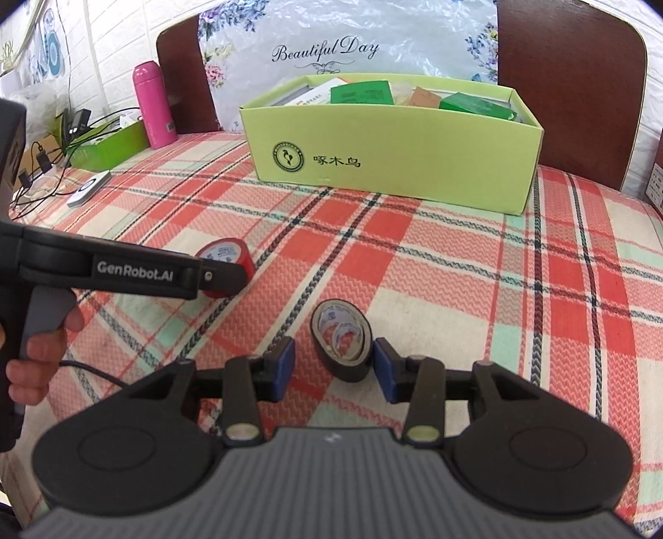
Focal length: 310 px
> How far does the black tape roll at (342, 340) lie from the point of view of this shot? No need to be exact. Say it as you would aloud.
thirteen centimetres
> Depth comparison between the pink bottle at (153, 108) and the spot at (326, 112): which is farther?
the pink bottle at (153, 108)
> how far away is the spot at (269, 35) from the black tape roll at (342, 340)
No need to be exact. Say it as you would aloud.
forty-seven centimetres
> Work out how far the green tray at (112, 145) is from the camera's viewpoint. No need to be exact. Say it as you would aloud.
forty-eight centimetres
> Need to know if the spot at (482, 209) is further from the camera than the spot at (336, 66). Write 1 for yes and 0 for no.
0
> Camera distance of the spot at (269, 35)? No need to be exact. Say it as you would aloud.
thirty-seven centimetres
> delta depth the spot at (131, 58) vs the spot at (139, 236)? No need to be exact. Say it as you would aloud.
twenty-three centimetres
